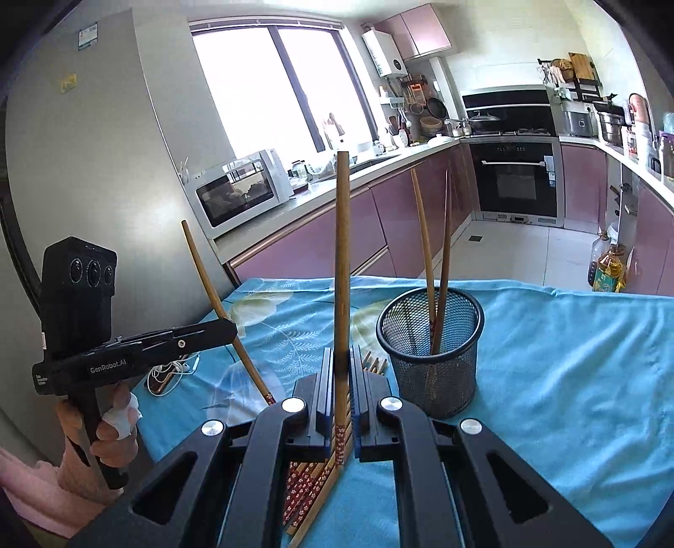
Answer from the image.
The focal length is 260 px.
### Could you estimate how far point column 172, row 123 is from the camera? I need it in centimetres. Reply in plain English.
Approximately 88.1 centimeters.

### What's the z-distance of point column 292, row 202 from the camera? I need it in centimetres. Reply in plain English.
It's roughly 102.5 centimeters from the lens.

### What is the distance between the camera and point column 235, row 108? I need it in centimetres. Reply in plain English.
120.0 centimeters.

